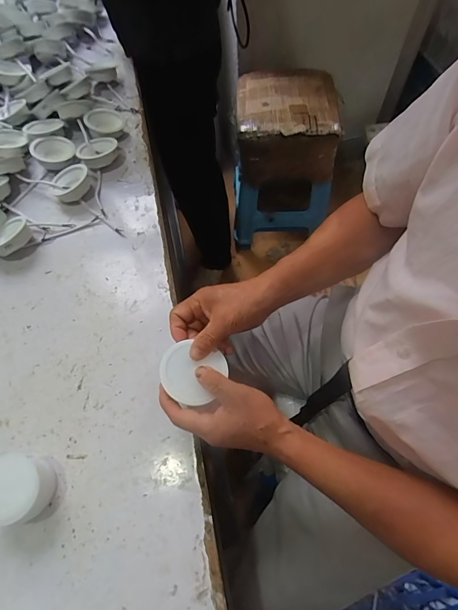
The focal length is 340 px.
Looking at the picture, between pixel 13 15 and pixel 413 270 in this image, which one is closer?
pixel 413 270

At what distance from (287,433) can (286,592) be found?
0.807 ft

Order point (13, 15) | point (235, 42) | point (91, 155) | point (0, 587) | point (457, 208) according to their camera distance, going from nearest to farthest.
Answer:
point (457, 208) < point (0, 587) < point (91, 155) < point (13, 15) < point (235, 42)

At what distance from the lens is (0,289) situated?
19.87 inches

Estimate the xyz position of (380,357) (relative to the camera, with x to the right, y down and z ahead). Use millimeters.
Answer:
(143, 50, 325)

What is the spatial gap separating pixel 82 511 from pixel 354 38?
57.17 inches

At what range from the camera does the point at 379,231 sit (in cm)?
41.5

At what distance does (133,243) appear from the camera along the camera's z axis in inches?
20.83

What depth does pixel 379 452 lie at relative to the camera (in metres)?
0.391

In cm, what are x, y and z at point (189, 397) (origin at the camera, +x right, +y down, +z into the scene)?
(-4.0, 9.5, 35.2)

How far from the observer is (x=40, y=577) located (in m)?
0.347

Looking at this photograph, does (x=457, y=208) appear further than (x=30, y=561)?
No

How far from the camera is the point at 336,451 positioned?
1.086ft

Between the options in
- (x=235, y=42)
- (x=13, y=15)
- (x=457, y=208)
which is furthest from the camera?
(x=235, y=42)

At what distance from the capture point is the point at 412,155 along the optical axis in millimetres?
313

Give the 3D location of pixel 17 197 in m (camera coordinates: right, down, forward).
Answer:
(-0.359, -0.183, 0.581)

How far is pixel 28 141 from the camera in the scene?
2.040 feet

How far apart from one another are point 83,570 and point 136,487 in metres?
0.087

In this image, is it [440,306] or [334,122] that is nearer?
[440,306]

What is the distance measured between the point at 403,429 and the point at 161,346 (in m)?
0.293

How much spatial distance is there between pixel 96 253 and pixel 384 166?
408 mm

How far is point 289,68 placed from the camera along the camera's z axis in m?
1.127

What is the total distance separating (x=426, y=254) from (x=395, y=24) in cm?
126.0
